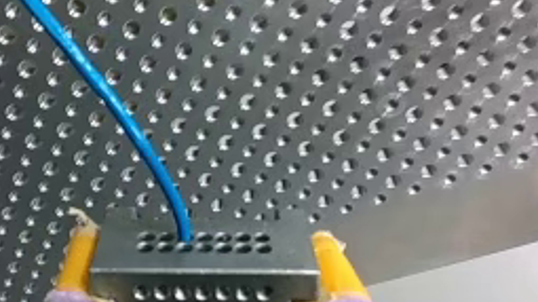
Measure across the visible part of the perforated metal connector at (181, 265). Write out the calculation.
Actual span ≈ 4.0 cm
Endpoints: (93, 265), (315, 265)
Span in the image = 315 - 93 = 222 px
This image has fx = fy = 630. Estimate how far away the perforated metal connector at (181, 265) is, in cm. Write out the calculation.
Depth = focal length × actual span / span in the image = 630 × 4.0 / 222 = 11.4 cm
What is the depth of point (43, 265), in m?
0.41
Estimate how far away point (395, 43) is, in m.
0.32
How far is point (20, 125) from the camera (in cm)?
34.9
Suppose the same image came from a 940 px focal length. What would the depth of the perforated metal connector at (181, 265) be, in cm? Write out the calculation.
Depth = focal length × actual span / span in the image = 940 × 4.0 / 222 = 16.9 cm
